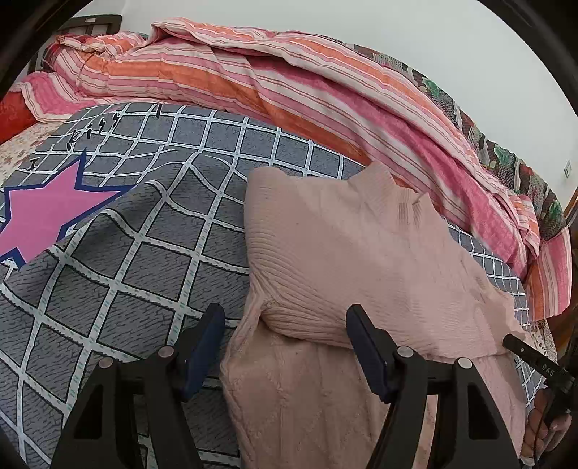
Query: Which object lies further away from the lens, pixel (244, 288) or the pale pink knit sweater seen at (343, 252)?
Result: The pale pink knit sweater seen at (343, 252).
Query: Could you work out the distance between the grey checked sheet seen at (144, 252) and the pale pink knit sweater seen at (343, 252) in inches? Round it.
Result: 6 inches.
Query: How much distance separates the camera from pixel (339, 397) in inches? Round it.
Result: 4 inches.
